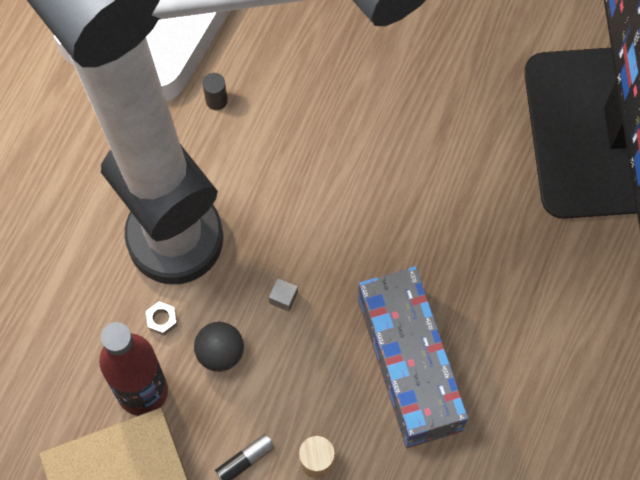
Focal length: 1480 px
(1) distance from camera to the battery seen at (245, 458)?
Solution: 1.66 m
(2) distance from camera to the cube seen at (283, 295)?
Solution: 1.72 m
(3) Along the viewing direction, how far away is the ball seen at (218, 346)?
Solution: 1.67 m
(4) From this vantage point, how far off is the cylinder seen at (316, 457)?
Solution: 1.64 m
